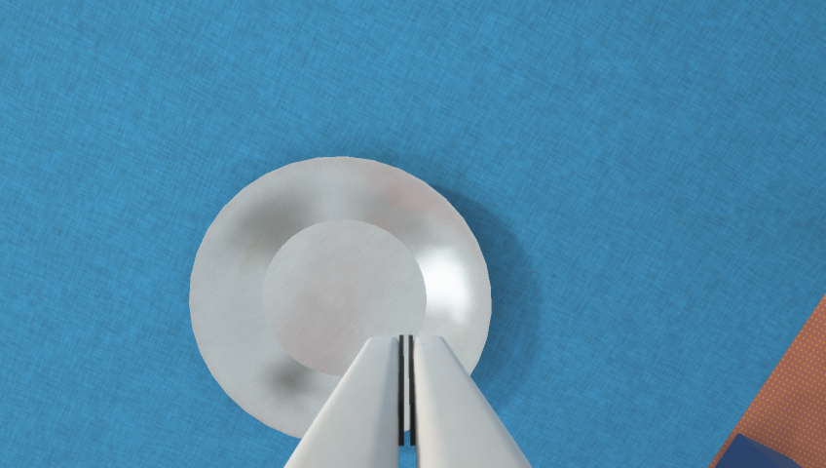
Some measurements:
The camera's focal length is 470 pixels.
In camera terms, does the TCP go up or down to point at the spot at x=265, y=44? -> Up.
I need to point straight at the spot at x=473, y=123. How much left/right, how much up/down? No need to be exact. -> Right 5 cm and up 5 cm.
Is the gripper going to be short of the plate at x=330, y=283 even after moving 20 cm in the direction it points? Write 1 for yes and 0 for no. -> 1
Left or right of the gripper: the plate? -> Left.
